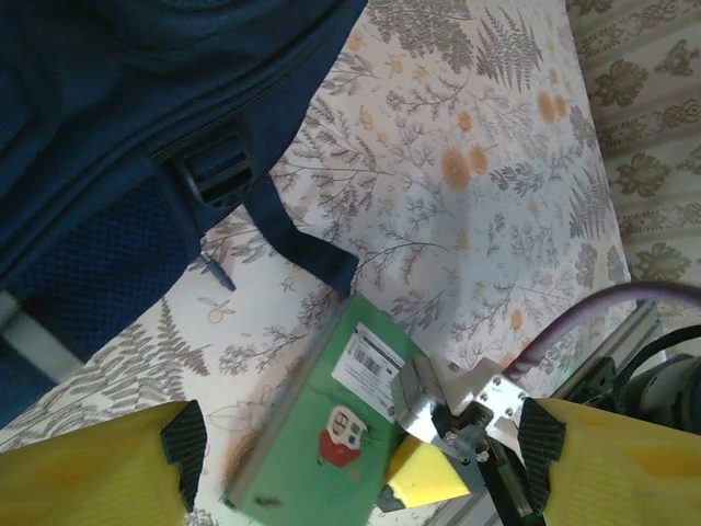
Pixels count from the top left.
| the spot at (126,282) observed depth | 7.0 inches |
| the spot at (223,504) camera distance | 9.2 inches |
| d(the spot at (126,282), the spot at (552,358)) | 17.1 inches |
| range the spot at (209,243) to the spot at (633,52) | 26.6 inches |
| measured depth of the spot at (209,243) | 9.6 inches |
